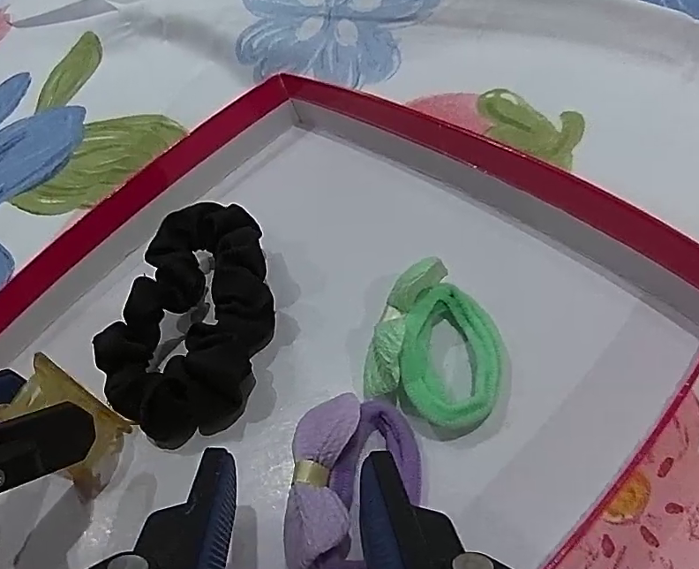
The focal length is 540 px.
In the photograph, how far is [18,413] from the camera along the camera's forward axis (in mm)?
151

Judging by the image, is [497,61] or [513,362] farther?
[497,61]

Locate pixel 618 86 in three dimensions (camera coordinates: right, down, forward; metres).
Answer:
(0.114, -0.083, 0.198)

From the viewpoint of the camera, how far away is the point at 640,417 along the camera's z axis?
5.21 inches

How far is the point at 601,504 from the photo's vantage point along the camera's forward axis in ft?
0.324

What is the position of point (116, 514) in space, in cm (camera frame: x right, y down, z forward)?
(-7.4, 7.4, 15.3)

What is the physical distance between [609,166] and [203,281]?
153 millimetres

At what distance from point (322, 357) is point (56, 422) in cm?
8.5

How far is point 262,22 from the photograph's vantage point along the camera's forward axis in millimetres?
274

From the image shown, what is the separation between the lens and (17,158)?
28.4 cm

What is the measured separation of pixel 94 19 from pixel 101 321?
0.265 m

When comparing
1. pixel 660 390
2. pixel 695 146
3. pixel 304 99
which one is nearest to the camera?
pixel 660 390

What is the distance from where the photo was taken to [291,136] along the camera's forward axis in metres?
0.248

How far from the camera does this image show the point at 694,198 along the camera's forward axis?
164mm

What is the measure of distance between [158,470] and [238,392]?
0.125 ft

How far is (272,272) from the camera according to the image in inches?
7.87

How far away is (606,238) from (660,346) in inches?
1.47

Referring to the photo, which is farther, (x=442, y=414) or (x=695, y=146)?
(x=695, y=146)

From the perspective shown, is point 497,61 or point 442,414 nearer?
point 442,414

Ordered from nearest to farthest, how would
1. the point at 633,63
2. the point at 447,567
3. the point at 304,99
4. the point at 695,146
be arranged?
1. the point at 447,567
2. the point at 695,146
3. the point at 633,63
4. the point at 304,99

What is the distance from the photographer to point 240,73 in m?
0.278

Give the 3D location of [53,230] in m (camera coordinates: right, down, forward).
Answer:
(-0.147, -0.029, 0.243)

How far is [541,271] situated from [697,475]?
0.265ft
